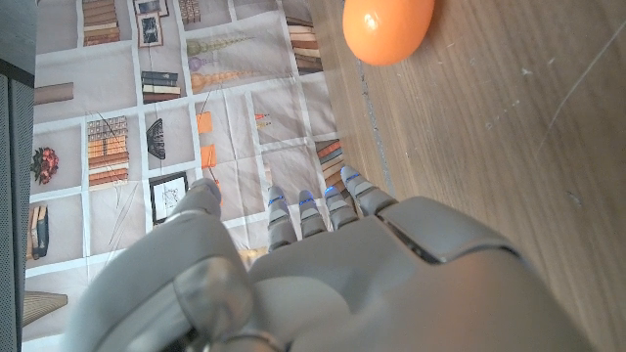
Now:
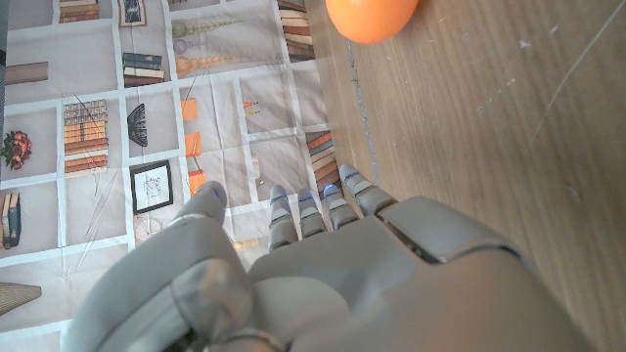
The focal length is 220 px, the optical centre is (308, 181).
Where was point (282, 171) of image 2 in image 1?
[293, 179]
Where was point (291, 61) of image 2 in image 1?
[300, 73]
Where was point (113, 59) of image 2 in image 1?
[133, 77]
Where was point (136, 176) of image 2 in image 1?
[155, 187]
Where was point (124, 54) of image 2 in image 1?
[143, 72]
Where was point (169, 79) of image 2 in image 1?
[185, 95]
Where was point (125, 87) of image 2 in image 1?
[144, 103]
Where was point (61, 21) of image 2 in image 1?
[85, 44]
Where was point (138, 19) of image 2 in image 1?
[155, 39]
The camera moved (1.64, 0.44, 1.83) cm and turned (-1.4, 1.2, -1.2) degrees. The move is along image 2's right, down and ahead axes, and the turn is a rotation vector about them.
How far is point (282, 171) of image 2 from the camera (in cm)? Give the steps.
Same point in image 1: (293, 179)
Lens distortion: small
With the camera's turn undone = (293, 179) rotated by (1.4, -1.2, 1.2) degrees = (288, 173)
Parallax in x = 288 − 282 = 6 px, too small to triangulate
Estimated depth ≈ 56.2 cm
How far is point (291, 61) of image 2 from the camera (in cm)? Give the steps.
Same point in image 1: (300, 73)
Lens distortion: small, but non-square pixels can throw off triangulation
Estimated depth ≈ 62.7 cm
